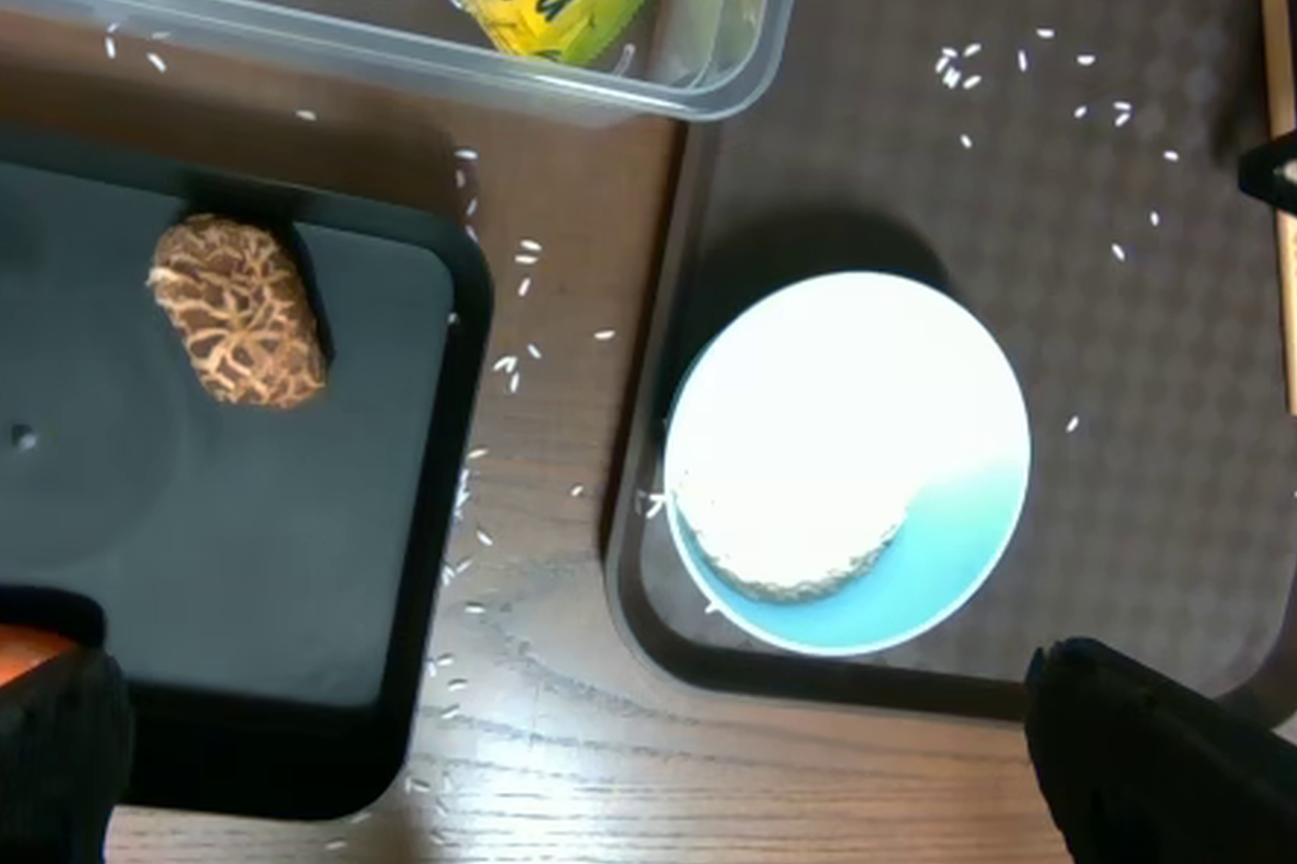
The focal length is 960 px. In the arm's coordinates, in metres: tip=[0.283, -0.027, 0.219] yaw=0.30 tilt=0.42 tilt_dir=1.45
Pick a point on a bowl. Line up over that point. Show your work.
Bowl: pixel (850, 385)
Spot straight below the gripper: (454, 410)
Error right in the picture ≈ 0.132 m
Error up in the picture ≈ 0.008 m
Picture right, in the arm's axes = (cos(yaw), sin(yaw)) = (cos(0.30), sin(0.30)) = (0.955, 0.296)
Picture up, in the arm's axes = (-sin(yaw), cos(yaw)) = (-0.296, 0.955)
Move = error right * picture right + error up * picture up = 0.132 * (0.955, 0.296) + 0.008 * (-0.296, 0.955) = (0.124, 0.047) m
New position = tip + move = (0.283, -0.027) + (0.124, 0.047) = (0.407, 0.020) m
Distance to move = sqrt(0.124^2 + 0.047^2) = 0.133 m
Lined up already (within 0.02 m)? 0.133 >= 0.02, so no
